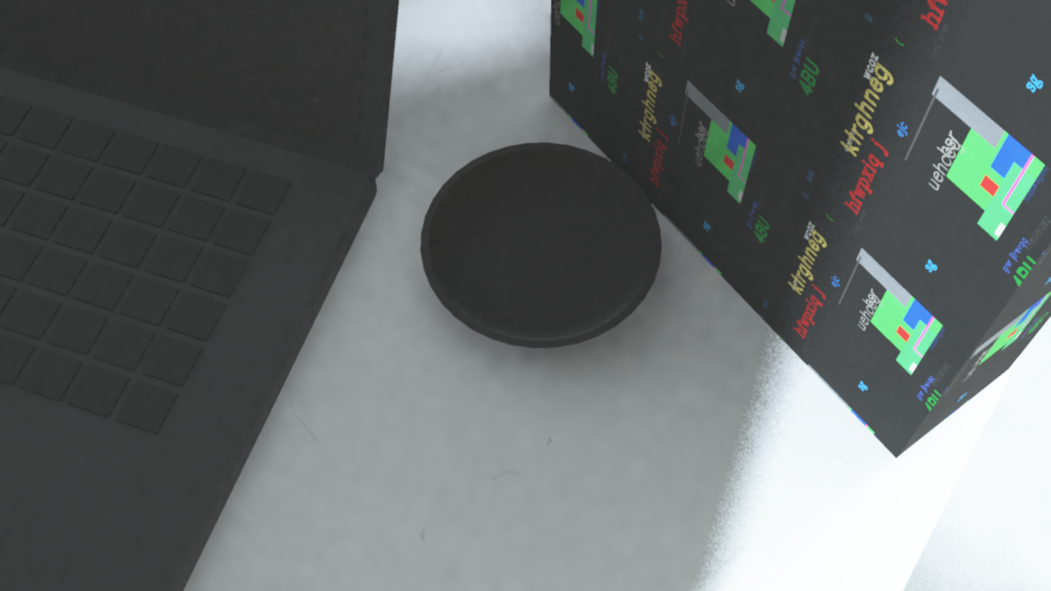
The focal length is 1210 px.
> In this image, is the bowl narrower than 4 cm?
no
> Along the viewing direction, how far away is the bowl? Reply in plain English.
The bowl has a depth from the camera of 46.4 cm.
